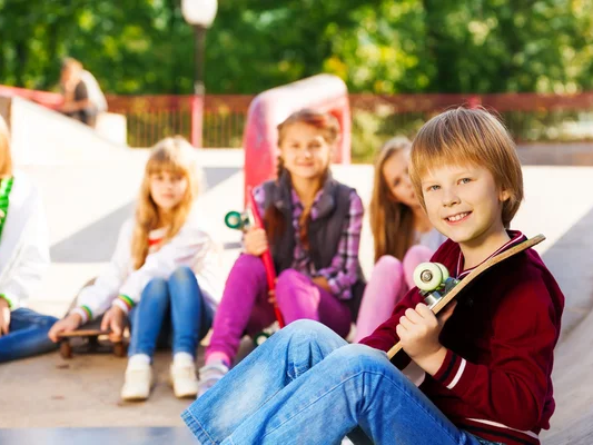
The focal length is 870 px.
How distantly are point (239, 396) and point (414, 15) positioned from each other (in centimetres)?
2150

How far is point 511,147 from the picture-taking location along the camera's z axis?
2116 millimetres

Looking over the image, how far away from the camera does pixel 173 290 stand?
373 cm

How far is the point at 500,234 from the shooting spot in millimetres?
2165

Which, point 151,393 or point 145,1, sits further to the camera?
point 145,1

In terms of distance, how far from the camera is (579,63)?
22738mm

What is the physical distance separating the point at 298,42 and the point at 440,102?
7278 millimetres

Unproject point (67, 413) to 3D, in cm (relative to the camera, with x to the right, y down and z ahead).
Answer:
(-88, 73, 338)

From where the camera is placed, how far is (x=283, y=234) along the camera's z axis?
385 cm

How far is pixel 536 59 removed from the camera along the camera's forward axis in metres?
22.2

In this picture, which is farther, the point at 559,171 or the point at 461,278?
the point at 559,171

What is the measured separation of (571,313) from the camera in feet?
14.0

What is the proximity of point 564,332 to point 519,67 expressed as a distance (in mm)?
19404

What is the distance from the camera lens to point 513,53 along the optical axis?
890 inches

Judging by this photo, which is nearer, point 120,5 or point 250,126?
point 250,126

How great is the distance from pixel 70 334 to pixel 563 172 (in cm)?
332

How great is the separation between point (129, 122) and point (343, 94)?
1008cm

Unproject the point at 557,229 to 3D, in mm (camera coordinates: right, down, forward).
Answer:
(1496, 41, 4983)

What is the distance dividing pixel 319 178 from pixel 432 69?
65.8 ft

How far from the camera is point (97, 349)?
414cm

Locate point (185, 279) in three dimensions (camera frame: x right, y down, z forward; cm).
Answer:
(-47, 24, 372)

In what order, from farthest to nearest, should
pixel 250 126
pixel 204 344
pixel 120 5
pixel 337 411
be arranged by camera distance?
1. pixel 120 5
2. pixel 250 126
3. pixel 204 344
4. pixel 337 411

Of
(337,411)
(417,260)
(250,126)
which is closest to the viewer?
(337,411)
